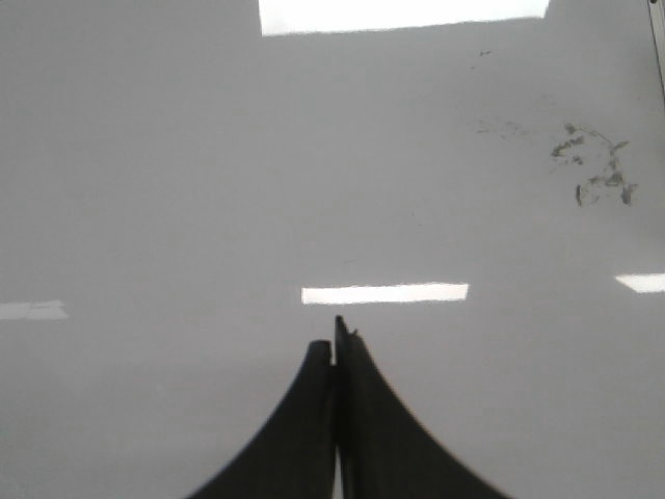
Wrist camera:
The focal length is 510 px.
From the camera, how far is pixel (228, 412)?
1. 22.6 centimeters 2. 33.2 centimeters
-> 2. 33.2 centimeters
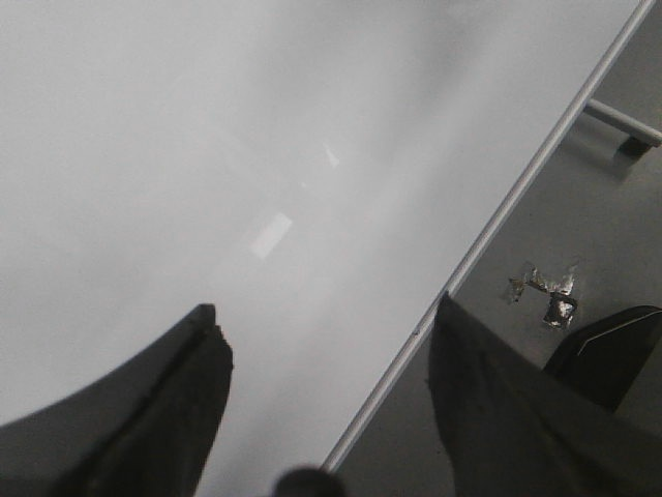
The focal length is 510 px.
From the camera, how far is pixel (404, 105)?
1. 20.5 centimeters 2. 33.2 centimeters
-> 2. 33.2 centimeters
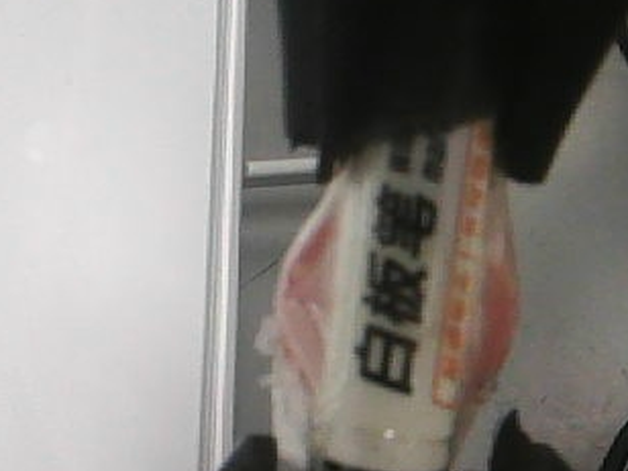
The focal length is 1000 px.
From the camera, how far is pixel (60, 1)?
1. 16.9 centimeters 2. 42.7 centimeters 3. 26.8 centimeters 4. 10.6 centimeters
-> 2. 42.7 centimeters
